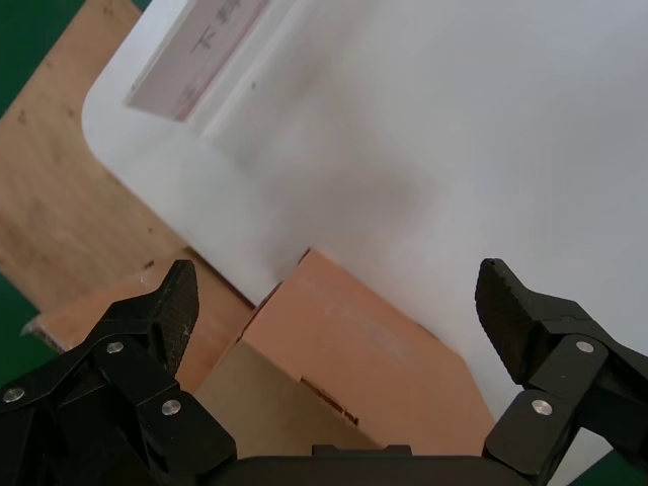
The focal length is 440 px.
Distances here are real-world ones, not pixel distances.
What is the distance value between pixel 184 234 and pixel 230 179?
0.227ft

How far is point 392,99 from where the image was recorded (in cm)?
38.8

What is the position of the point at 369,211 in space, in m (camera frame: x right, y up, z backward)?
(0.041, 0.029, -0.409)

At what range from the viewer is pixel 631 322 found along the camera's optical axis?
0.431 meters

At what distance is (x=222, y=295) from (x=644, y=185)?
1.296 ft

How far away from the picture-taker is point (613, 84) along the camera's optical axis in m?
0.386

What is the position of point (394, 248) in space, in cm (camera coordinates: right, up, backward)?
(6.5, -0.5, -41.7)

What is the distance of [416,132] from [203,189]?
20.0 cm

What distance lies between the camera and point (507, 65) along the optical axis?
1.255ft

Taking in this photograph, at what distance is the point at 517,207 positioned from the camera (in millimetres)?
409

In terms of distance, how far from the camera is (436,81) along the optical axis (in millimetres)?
385

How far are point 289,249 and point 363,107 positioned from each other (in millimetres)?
145

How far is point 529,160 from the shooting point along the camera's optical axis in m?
0.400

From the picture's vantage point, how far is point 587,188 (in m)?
0.405

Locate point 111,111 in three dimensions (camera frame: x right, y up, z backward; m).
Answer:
(-0.191, 0.118, -0.387)

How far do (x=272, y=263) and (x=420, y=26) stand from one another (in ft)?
0.801

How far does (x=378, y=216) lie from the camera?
1.347ft

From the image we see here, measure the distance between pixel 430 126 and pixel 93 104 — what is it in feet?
0.990
